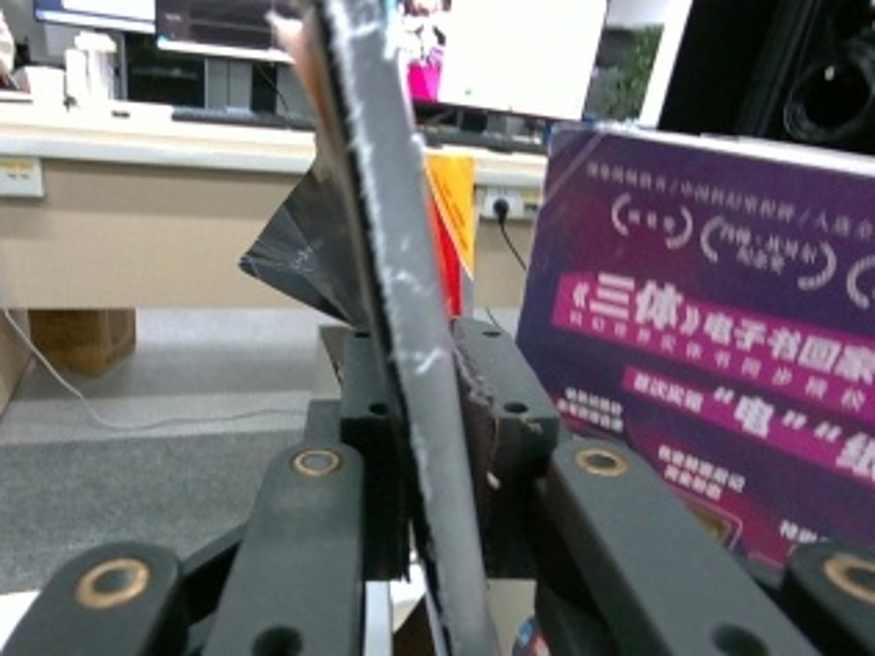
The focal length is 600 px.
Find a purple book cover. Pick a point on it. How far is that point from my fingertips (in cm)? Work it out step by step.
Where the fingertips would meet: pixel (428, 359), depth ≈ 11.2 cm
Purple book cover: pixel (757, 366), depth ≈ 20.1 cm
Ahead = object depth - fingertip depth = 20.1 - 11.2 = 8.9 cm
Right of the fingertips ≈ 12.0 cm
Down from the fingertips ≈ 0.8 cm
Total distance = sqrt(ahead^2 + right^2 + down^2) = sqrt(8.9^2 + 12.0^2 + 0.8^2) = 15.0 cm
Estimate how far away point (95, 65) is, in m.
1.39
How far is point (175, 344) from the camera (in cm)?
196.8
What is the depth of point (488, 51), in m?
1.71
